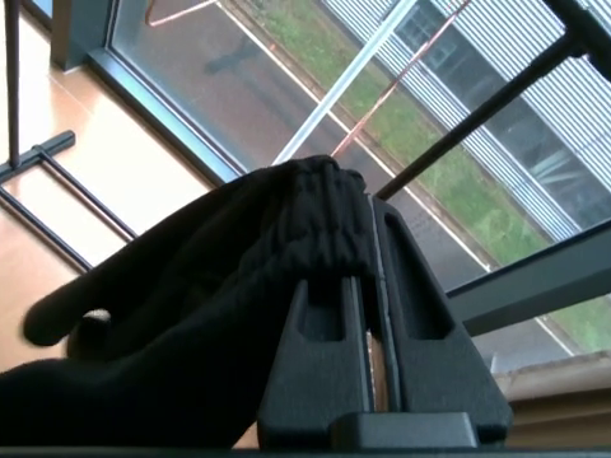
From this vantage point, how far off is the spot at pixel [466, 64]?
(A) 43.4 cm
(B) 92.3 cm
B
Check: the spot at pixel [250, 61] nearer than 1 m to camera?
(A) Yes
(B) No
B
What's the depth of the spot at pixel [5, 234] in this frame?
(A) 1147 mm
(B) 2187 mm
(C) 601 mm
A
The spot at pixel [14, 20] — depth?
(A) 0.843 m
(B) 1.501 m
A
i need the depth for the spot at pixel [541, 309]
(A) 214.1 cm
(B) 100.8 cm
B
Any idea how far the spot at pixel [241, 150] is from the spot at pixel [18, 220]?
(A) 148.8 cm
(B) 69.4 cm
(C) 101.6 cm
B
